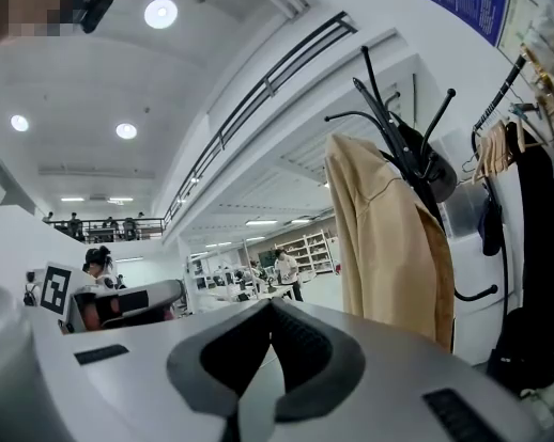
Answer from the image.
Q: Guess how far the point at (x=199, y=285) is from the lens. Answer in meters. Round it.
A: Maybe 3.93 m.
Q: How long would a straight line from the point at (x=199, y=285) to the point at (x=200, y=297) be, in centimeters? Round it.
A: It comes to 32 cm.
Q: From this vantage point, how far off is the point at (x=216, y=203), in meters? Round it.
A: Depth: 2.67 m.
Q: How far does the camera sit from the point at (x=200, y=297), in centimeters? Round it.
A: It's roughly 376 cm from the lens.
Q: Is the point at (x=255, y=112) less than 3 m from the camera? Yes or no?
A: yes
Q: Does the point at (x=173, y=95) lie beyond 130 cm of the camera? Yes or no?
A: yes
